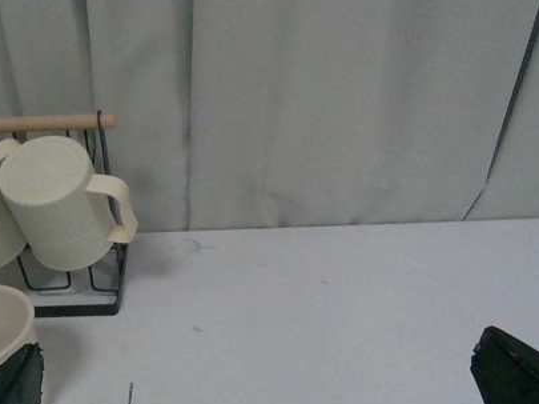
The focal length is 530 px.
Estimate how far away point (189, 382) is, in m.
0.435
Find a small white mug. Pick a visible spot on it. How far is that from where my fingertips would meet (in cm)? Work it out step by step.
Where the fingertips would meet: at (235, 347), depth ≈ 10.0 cm
Small white mug: at (52, 188), depth ≈ 40.9 cm
Ahead = object depth − fingertip depth = 40.9 − 10.0 = 30.9 cm
Right of the fingertips ≈ -11.7 cm
Down from the fingertips ≈ -5.3 cm
Straight-line distance = √(ahead² + right² + down²) = √(30.9² + (-11.7)² + (-5.3)²) = 33.5 cm
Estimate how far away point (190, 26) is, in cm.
49.0
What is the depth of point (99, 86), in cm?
49.9
